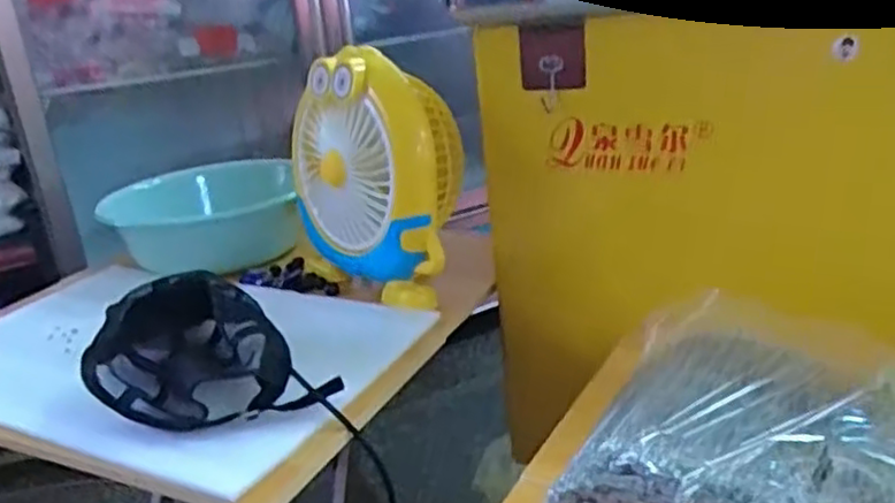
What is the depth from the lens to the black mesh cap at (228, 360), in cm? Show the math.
Edge pixels: (80, 365), (344, 386)
Physical span across the view: about 24.0 cm
Span in pixels = sqrt((344 - 80)^2 + (386 - 365)^2) = 265 px
Focal length: about 790 px
Depth = focal length * physical span / span in pixels = 790 * 24.0 / 265 = 71.5 cm
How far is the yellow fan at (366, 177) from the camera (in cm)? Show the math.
Edge pixels: (379, 50), (381, 302)
Physical span across the view: about 28.5 cm
Span in pixels = sqrt((381 - 379)^2 + (302 - 50)^2) = 252 px
Depth = focal length * physical span / span in pixels = 790 * 28.5 / 252 = 89.3 cm
